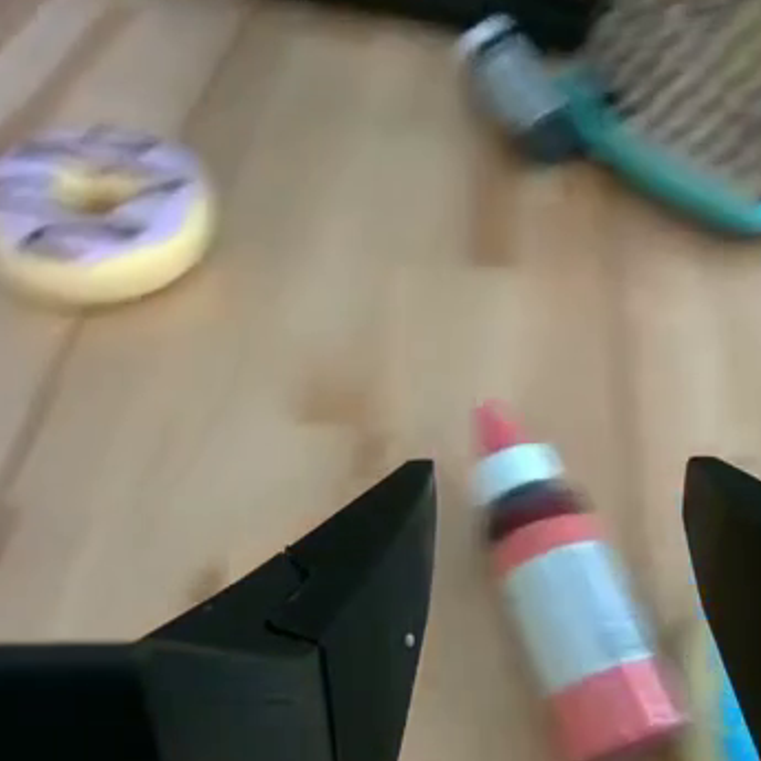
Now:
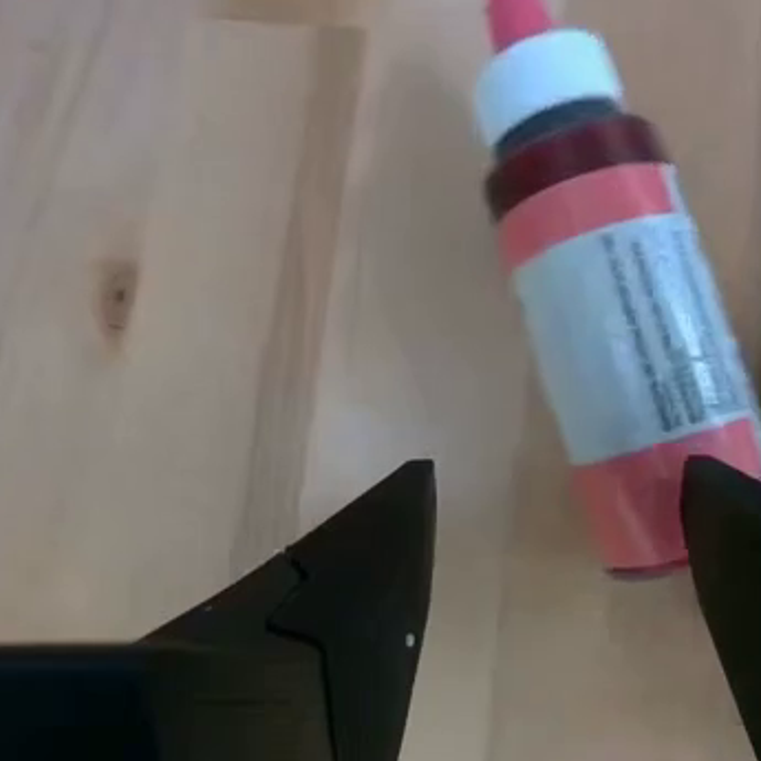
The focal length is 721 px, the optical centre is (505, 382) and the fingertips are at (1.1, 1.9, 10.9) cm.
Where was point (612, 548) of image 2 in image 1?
[572, 748]
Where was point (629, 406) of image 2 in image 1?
[585, 647]
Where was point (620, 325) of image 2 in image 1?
[573, 600]
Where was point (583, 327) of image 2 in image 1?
[550, 602]
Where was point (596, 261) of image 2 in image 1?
[555, 566]
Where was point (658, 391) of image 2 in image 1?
[600, 637]
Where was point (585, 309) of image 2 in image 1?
[551, 592]
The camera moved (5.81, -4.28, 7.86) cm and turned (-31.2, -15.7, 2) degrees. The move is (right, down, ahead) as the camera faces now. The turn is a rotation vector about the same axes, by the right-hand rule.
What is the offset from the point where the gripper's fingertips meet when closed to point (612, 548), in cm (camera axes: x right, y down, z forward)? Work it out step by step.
Same point in image 1: (572, 748)
Lens distortion: small
Without the rotation = (572, 748) rotated by (31.2, 15.7, -2) degrees = (773, 329)
Parallax in y = 329 − 548 = -219 px
Pixels from centre = 329 − 382 = -53 px
Depth = (focal length × move down − pixels from centre × move ahead) ÷ parallax = (721 × (-4.28) − (-53) × 7.86) ÷ (-219) = (-3085.88 − (-416.58)) ÷ (-219) = -2669.3 ÷ (-219) = 12.2 cm
Right of the camera = (x − centre x) × depth ÷ focal length = (612 − 505) × 12.2 ÷ 721 = 1.8 cm
Down from the camera = (y − centre y) × depth ÷ focal length = (548 − 382) × 12.2 ÷ 721 = 2.8 cm
From the fingertips = (right, down, depth) − fingertips = (1.8, 2.8, 12.2) − (1.1, 1.9, 10.9) = (0.7, 0.9, 1.3) cm
Would closing now pinch that exact spot? maybe
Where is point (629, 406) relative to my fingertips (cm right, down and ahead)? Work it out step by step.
Same point in image 1: (585, 647)
Lens distortion: small
Without the rotation = (585, 647) rotated by (31.2, 15.7, -2) degrees = (796, 236)
Parallax in y = 236 − 406 = -170 px
Pixels from centre = 236 − 382 = -146 px
Depth = (focal length × move down − pixels from centre × move ahead) ÷ parallax = (721 × (-4.28) − (-146) × 7.86) ÷ (-170) = (-3085.88 − (-1147.56)) ÷ (-170) = -1938.32 ÷ (-170) = 11.4 cm
Right of the camera = (x − centre x) × depth ÷ focal length = (629 − 505) × 11.4 ÷ 721 = 2.0 cm
Down from the camera = (y − centre y) × depth ÷ focal length = (406 − 382) × 11.4 ÷ 721 = 0.4 cm
From the fingertips = (right, down, depth) − fingertips = (2.0, 0.4, 11.4) − (1.1, 1.9, 10.9) = (0.9, -1.5, 0.5) cm
Would closing now pinch that exact spot? maybe
